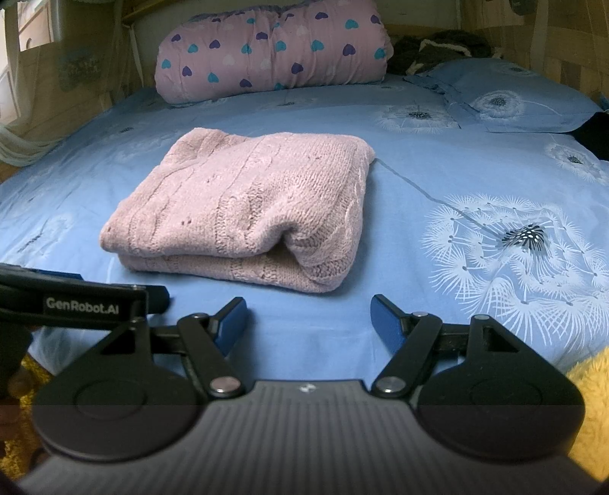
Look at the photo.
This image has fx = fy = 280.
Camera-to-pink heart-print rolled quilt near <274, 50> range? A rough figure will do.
76cm, roughly.
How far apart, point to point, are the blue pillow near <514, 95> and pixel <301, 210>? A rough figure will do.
Roughly 55cm in a straight line.
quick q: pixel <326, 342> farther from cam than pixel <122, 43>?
No
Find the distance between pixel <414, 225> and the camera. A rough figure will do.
Approximately 21cm.
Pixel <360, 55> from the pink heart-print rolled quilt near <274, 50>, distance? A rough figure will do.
Estimated: 28cm.
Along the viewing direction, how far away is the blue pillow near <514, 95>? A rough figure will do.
Approximately 40cm.
